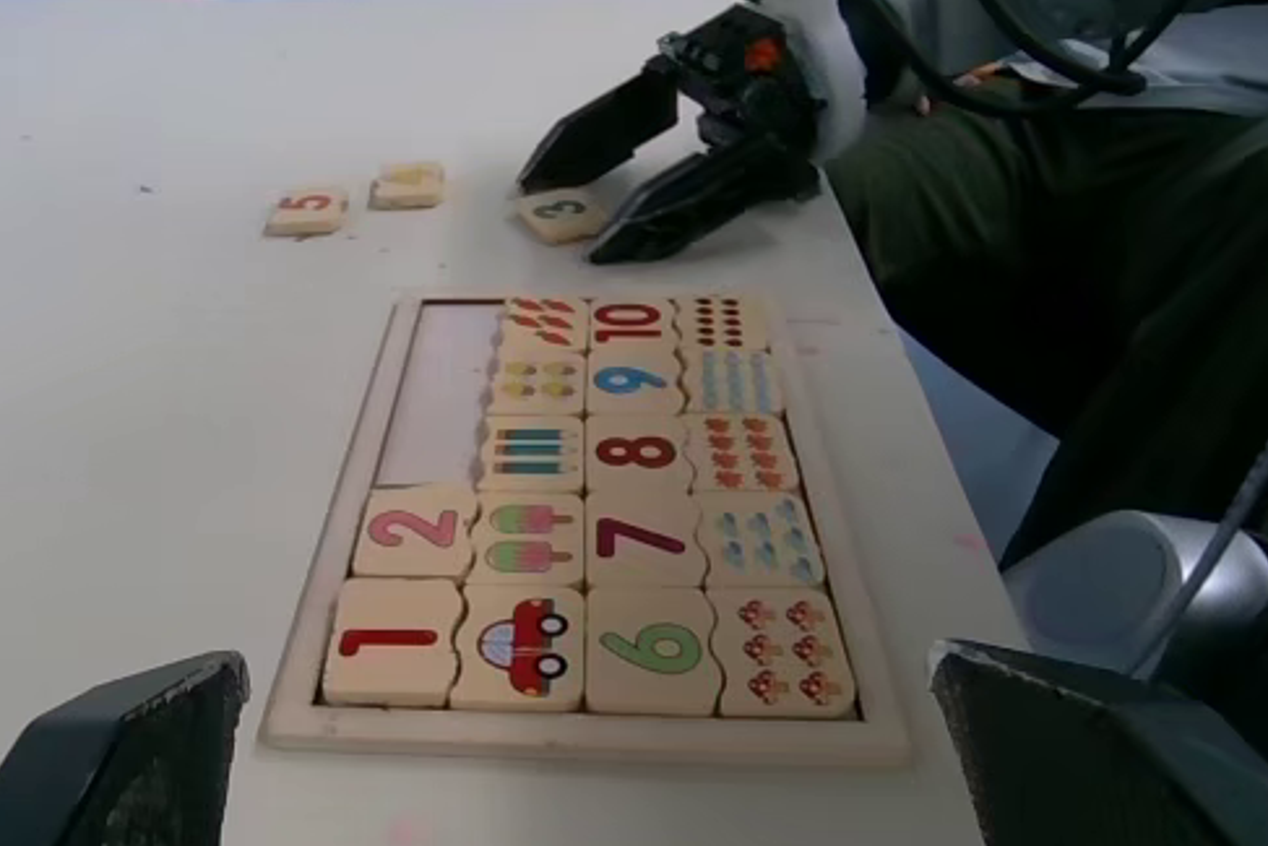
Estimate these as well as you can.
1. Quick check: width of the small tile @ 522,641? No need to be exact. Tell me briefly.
For the small tile @ 522,641, the width is 28 mm.
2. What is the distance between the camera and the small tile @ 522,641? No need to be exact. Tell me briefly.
The small tile @ 522,641 has a depth from the camera of 224 mm.
